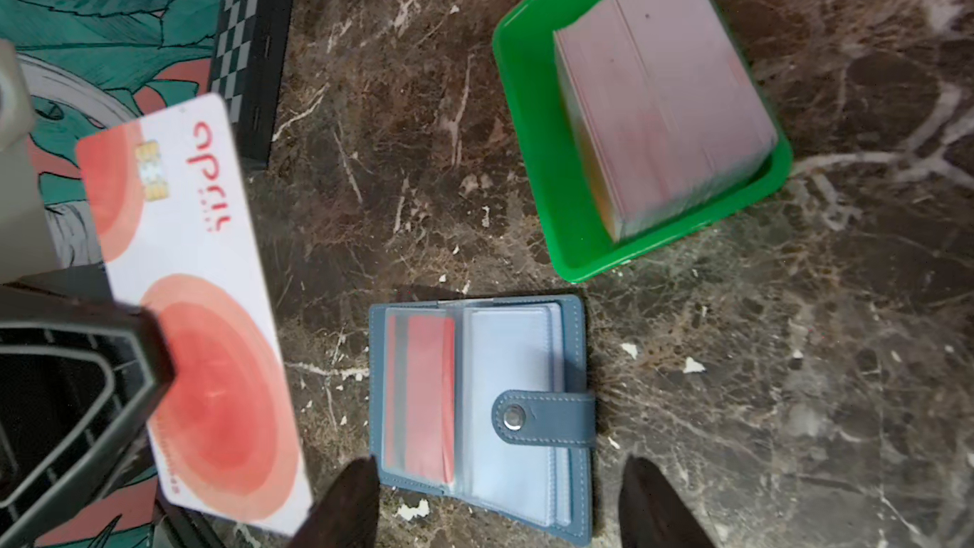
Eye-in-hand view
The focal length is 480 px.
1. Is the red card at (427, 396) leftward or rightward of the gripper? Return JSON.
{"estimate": "left"}
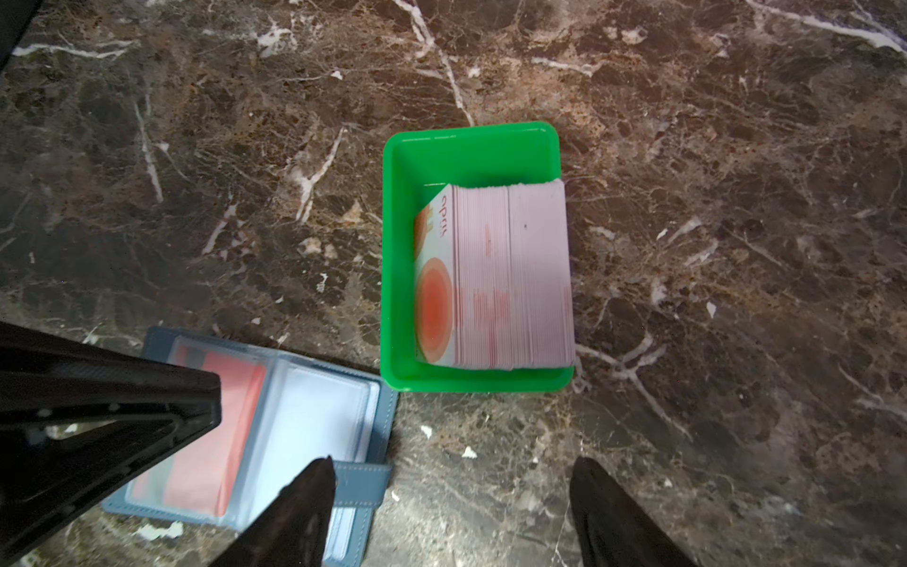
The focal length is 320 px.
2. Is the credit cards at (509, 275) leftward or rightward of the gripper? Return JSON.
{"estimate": "right"}
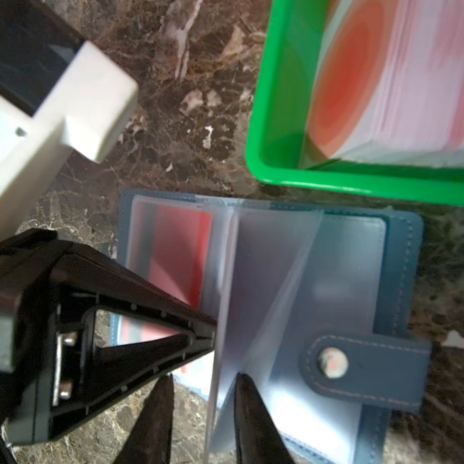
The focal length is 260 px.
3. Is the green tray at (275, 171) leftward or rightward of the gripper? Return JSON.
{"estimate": "right"}
